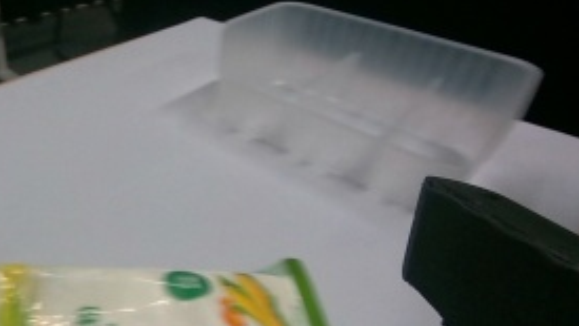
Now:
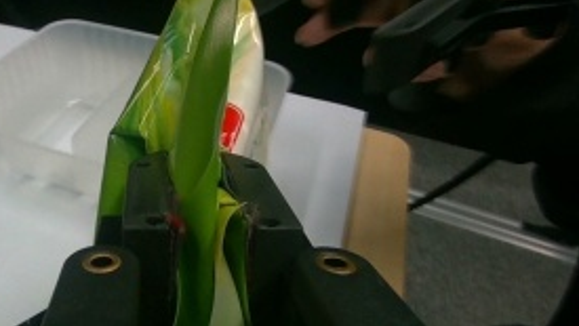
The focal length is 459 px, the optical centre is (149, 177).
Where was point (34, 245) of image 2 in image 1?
[239, 180]
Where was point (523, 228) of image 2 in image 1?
out of view
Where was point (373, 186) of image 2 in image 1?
out of view
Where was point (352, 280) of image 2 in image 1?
on the gripper
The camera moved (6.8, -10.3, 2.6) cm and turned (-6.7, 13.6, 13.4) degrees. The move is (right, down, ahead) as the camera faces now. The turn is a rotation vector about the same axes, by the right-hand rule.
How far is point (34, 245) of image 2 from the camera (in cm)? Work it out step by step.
In image 1: (239, 180)
Lens distortion: small
With the camera's turn undone = (239, 180) rotated by (6.7, -13.6, -13.4) degrees = (122, 119)
Parallax in y = 119 − 245 = -126 px
Pixels from centre = 119 − 177 = -58 px
Depth = (focal length × move down − pixels from centre × move ahead) / parallax = (459 × (-10.3) − (-58) × 2.6) / (-126) = (-4727.7 − (-150.8)) / (-126) = -4576.9 / (-126) = 36.3 cm
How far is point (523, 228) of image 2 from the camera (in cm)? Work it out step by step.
In image 1: out of view, so can't triangulate
Estimated depth ≈ 125.7 cm
